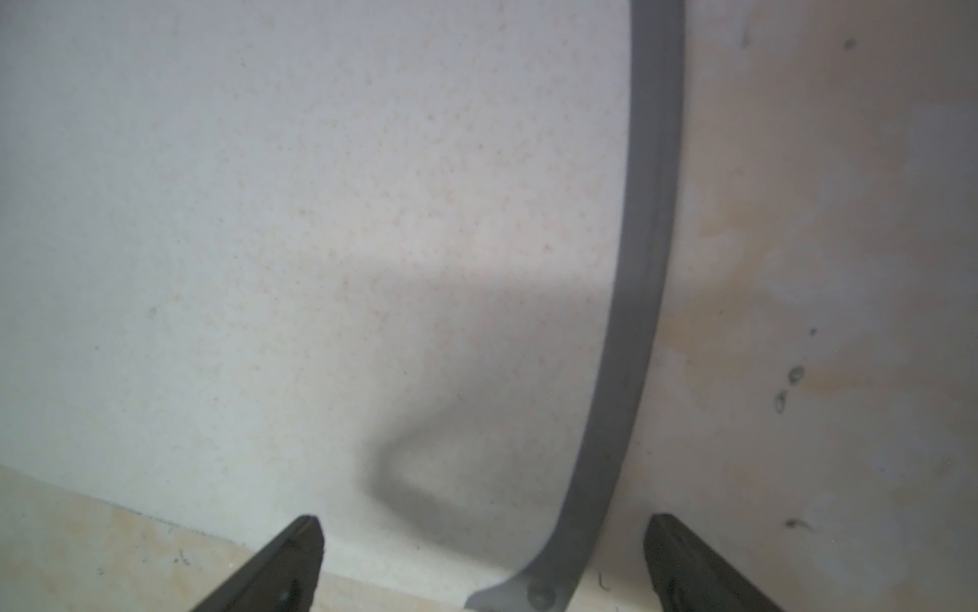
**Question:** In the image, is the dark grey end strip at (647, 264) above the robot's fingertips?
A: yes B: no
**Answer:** A

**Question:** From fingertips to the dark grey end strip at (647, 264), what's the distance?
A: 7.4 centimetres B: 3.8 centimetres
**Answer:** A

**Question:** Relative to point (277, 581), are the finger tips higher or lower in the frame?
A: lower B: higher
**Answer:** B

